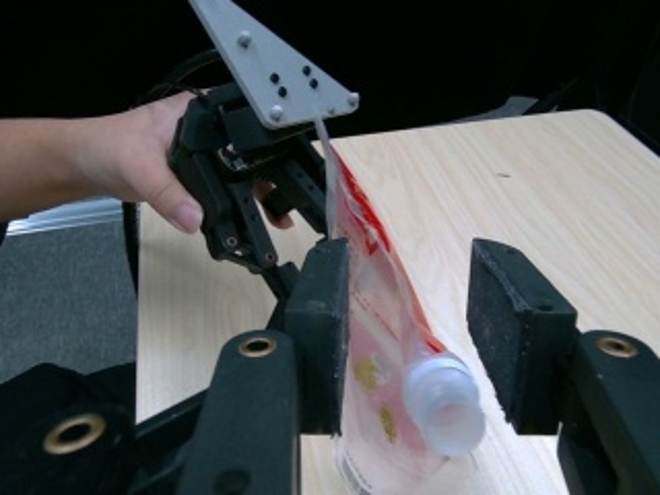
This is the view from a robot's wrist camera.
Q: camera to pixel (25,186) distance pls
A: 30.8cm
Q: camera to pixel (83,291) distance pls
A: 115.6cm
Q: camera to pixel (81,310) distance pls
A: 112.1cm
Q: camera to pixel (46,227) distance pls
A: 129.5cm
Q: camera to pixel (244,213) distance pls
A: 24.7cm
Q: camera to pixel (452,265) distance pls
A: 39.7cm
